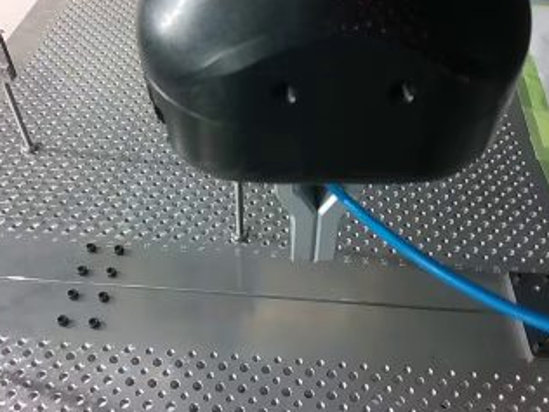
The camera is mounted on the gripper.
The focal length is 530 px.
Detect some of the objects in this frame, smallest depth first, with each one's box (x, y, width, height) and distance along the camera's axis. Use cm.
1. metal post: [233, 181, 14, 61], 58.8 cm
2. metal post: [2, 82, 34, 71], 66.7 cm

